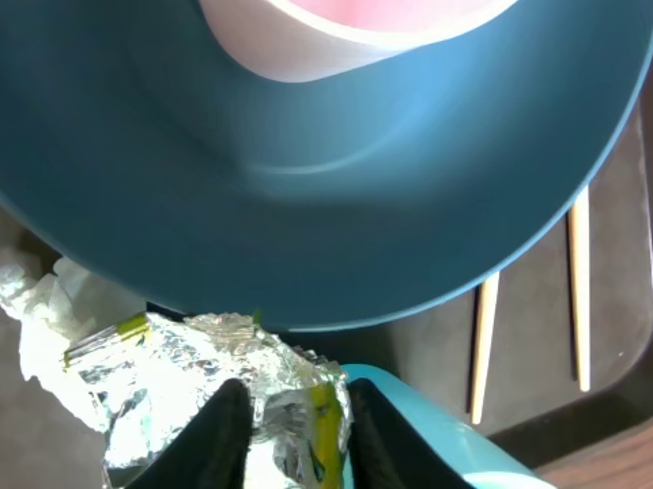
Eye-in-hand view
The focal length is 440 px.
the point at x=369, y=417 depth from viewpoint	72 mm
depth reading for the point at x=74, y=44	124 mm
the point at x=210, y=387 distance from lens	91 mm
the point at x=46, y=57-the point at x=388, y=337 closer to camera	the point at x=46, y=57
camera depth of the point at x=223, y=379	90 mm
